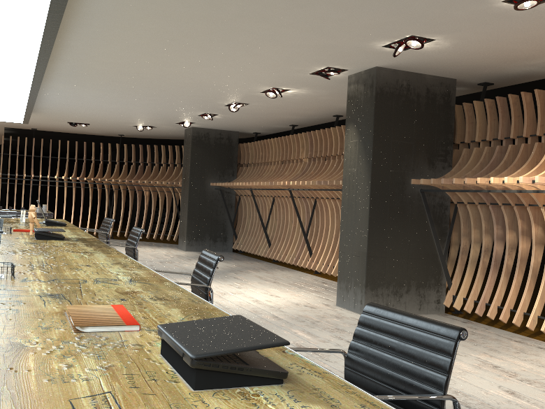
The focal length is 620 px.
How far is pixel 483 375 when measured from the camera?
4.64m

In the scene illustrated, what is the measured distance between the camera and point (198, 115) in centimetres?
1177

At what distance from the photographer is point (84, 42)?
257 inches

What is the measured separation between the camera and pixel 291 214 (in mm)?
11938

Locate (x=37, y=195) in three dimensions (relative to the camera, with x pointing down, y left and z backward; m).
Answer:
(-0.46, 11.83, -31.17)

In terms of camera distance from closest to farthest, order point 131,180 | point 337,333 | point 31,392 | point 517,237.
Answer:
1. point 31,392
2. point 337,333
3. point 517,237
4. point 131,180

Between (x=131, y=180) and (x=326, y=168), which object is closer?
(x=326, y=168)

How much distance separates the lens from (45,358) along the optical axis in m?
1.70

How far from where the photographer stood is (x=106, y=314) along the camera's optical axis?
2236 mm

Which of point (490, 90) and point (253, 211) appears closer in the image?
point (490, 90)

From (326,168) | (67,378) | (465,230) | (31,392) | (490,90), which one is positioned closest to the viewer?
(31,392)

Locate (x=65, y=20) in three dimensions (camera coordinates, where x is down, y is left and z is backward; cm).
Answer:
(-170, 192, -571)

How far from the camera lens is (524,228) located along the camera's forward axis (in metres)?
6.56

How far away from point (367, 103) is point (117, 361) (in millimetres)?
5748

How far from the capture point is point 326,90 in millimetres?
8519

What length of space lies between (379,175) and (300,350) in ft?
16.2

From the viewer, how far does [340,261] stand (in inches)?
292

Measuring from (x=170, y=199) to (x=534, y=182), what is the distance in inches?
457

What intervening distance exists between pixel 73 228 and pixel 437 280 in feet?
14.4

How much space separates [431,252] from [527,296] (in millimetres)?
1223

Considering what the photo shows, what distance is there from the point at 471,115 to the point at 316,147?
4.02m

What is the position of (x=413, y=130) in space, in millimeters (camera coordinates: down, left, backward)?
(-851, -1617, -7101)

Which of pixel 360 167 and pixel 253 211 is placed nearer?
pixel 360 167
